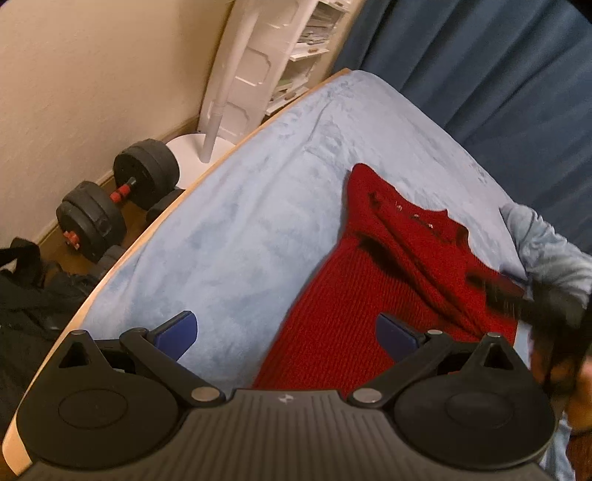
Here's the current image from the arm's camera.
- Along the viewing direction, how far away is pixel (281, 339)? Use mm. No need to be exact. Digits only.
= 239
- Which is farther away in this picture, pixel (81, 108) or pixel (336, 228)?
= pixel (81, 108)
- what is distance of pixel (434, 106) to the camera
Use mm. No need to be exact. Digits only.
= 1008
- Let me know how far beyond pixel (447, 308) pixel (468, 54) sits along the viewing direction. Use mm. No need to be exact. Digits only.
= 414
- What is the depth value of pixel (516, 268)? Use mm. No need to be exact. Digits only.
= 665
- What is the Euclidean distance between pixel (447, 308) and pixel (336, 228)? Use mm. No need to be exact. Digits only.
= 201
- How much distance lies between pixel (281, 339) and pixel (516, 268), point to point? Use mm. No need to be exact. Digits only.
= 849
